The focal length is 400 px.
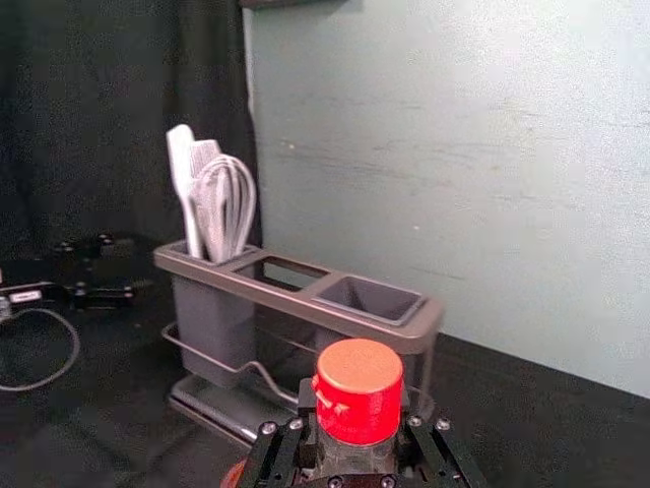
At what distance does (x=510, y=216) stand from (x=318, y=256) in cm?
44.9

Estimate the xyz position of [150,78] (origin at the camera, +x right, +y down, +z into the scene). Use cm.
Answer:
(-36.3, -34.7, 83.1)

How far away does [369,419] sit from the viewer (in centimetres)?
12.0

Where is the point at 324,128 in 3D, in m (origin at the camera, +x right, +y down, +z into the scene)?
(0.000, -0.255, 0.879)

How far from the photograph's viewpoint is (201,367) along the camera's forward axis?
358mm

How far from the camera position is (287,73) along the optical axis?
88.8 cm

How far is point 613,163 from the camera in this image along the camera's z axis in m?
0.619

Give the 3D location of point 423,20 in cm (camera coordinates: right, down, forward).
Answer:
(17.6, -40.0, 70.9)

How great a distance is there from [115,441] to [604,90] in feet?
2.536

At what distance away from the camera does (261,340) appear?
51.1cm

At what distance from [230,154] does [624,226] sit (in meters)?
0.799

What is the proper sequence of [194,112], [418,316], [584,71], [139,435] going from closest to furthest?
[418,316], [139,435], [584,71], [194,112]

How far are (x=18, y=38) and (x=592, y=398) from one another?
3.219 feet

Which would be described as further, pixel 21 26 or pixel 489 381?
pixel 21 26

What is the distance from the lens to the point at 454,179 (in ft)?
2.493

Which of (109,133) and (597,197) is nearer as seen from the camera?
(597,197)

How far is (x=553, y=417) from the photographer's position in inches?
15.35

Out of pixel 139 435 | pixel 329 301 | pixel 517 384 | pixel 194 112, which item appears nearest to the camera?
pixel 329 301

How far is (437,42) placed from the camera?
70.7 centimetres

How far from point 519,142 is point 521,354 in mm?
410

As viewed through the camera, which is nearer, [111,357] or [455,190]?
[111,357]

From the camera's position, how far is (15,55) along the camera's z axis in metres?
0.674

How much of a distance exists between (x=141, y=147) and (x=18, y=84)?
22.9 cm
